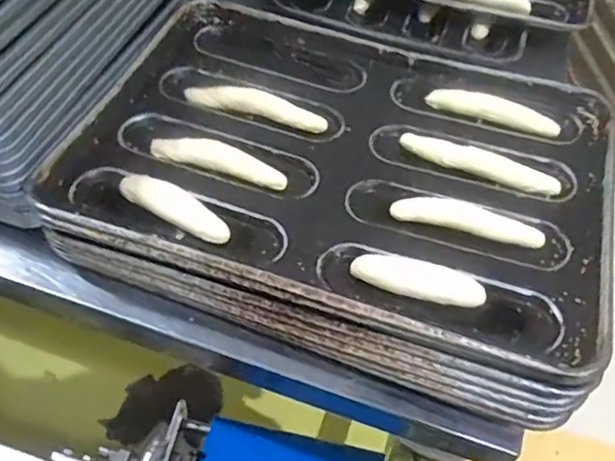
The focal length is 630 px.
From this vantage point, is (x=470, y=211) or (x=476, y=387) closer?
(x=476, y=387)

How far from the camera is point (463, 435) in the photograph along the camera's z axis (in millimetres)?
572

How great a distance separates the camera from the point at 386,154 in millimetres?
669

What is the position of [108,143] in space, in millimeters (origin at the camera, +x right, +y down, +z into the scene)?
(-208, -91, 656)

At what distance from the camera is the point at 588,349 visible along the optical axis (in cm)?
51.0

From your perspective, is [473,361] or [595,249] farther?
[595,249]

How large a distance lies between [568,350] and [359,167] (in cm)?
27.1

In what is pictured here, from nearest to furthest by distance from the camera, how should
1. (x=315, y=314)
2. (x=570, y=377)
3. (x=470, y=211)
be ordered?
1. (x=570, y=377)
2. (x=315, y=314)
3. (x=470, y=211)

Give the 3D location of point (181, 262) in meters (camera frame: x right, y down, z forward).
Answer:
(-0.111, 0.028, 0.552)

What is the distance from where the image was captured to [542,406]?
51.9 cm

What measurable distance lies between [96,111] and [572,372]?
0.529m

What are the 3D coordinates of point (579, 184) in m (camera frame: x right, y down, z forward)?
(0.282, -0.048, 0.649)

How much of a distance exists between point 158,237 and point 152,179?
0.081 metres

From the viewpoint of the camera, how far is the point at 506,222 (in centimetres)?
60.1

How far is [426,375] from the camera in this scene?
54.4 cm

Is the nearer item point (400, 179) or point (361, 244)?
point (361, 244)

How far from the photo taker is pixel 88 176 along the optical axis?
61.1 cm

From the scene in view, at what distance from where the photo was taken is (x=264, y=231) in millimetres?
598

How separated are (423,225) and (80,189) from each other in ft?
1.086

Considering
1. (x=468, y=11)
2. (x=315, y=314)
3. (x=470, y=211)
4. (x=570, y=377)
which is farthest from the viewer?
(x=468, y=11)

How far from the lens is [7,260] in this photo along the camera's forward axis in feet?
2.151

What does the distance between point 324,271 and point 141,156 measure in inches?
9.10

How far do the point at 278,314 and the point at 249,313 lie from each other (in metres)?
0.031
